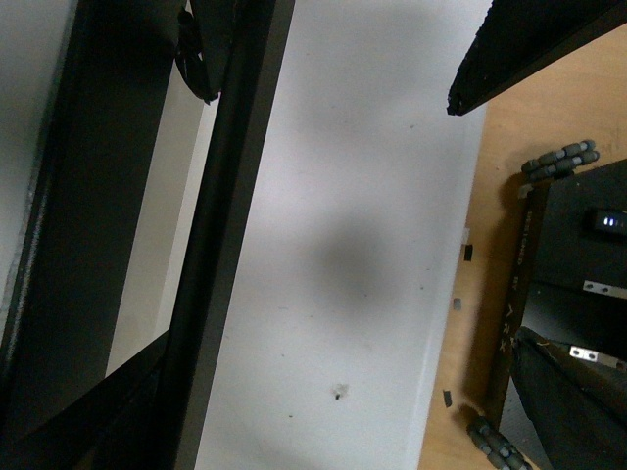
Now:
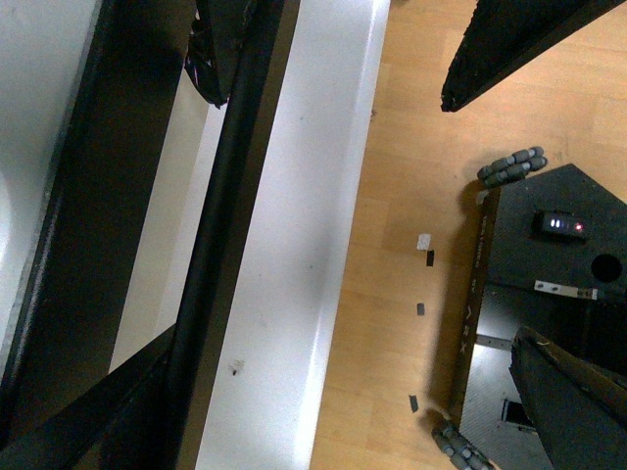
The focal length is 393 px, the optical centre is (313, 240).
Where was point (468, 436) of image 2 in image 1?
[508, 435]
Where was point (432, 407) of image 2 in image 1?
[466, 403]
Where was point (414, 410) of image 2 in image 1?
[448, 405]
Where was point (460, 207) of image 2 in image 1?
[502, 200]
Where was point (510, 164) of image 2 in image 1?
[560, 159]
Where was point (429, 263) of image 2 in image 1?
[467, 258]
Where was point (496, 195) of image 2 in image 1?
[543, 190]
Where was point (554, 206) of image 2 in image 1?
[607, 203]
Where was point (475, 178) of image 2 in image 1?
[518, 171]
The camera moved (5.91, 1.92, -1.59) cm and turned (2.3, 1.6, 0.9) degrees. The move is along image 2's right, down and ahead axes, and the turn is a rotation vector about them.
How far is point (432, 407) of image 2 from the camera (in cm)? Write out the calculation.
Match in image 1: (466, 403)
Lens distortion: small
Without the rotation = (466, 403) rotated by (-2.3, -1.6, -0.9) degrees = (459, 418)
Parallax in x = 459 - 432 = 27 px
Pixels from centre = 459 - 313 = 146 px
Depth = (focal length × move right - pixels from centre × move ahead) / parallax = (393 × 5.91 - 146 × (-1.59)) / 27 = (2322.63 - (-232.14)) / 27 = 2554.77 / 27 = 94.6 cm
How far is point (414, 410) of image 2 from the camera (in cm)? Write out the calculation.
Match in image 1: (448, 405)
Lens distortion: small
Without the rotation = (448, 405) rotated by (-2.3, -1.6, -0.9) degrees = (441, 420)
Parallax in x = 441 - 414 = 27 px
Pixels from centre = 441 - 313 = 128 px
Depth = (focal length × move right - pixels from centre × move ahead) / parallax = (393 × 5.91 - 128 × (-1.59)) / 27 = (2322.63 - (-203.52)) / 27 = 2526.15 / 27 = 93.6 cm
